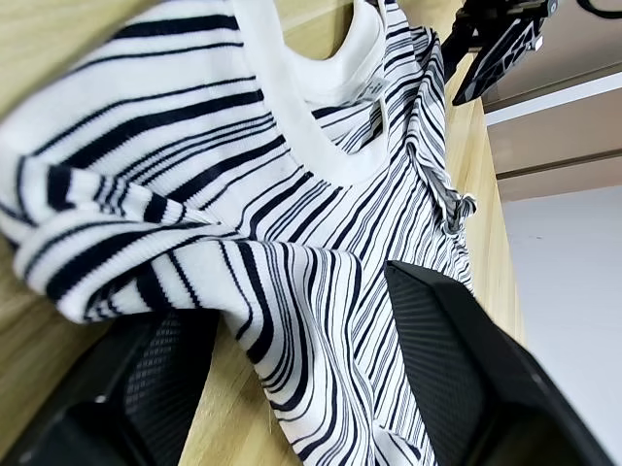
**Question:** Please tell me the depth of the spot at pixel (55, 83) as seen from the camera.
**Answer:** About 6.0 cm.

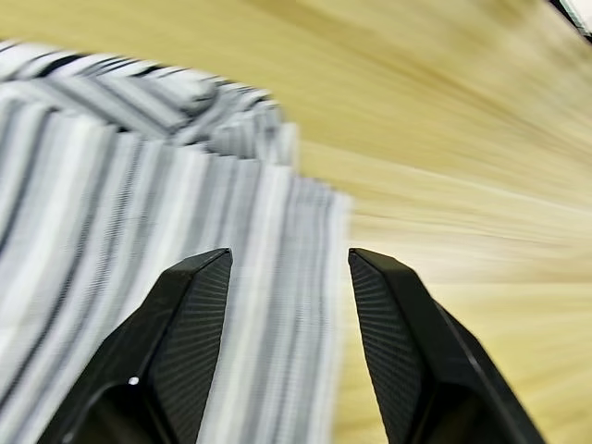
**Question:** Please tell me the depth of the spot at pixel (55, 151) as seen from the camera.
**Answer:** About 12.0 cm.

